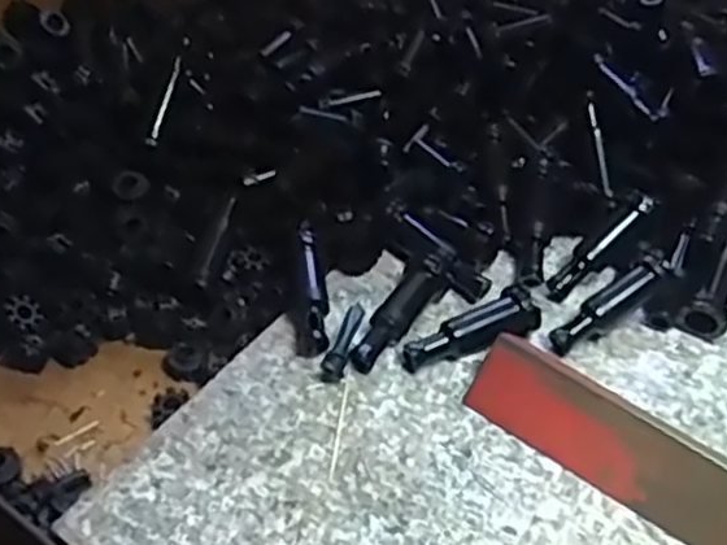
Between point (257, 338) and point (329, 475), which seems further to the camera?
point (257, 338)

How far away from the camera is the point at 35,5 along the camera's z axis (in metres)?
0.535

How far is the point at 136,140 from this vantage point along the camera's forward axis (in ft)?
1.601

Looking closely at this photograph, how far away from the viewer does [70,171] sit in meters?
0.473

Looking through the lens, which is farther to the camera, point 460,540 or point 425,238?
point 425,238

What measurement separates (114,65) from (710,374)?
1.182ft

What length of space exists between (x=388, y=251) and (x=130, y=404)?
0.492 ft

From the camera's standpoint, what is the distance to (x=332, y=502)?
366 mm

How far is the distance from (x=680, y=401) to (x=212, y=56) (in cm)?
34.3

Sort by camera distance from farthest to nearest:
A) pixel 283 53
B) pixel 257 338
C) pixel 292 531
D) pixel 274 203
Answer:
pixel 283 53
pixel 274 203
pixel 257 338
pixel 292 531

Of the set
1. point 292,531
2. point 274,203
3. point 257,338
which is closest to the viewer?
point 292,531

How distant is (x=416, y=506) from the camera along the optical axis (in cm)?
36.7

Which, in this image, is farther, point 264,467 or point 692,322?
point 692,322

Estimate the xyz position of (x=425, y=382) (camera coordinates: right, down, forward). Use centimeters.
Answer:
(2.9, 5.1, 41.3)

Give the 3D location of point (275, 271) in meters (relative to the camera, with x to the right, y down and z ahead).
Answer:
(-0.045, 0.000, 0.457)

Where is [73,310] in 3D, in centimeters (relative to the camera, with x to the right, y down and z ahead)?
(-14.3, 1.9, 43.8)

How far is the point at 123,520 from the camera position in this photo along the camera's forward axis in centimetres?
35.4

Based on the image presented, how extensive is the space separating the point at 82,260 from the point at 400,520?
21.1 centimetres

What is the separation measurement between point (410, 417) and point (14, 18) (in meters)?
0.339

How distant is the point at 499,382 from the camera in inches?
15.74

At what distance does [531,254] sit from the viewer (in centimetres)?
45.6

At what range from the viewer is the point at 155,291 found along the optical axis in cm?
44.9

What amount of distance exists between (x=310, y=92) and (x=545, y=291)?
171mm
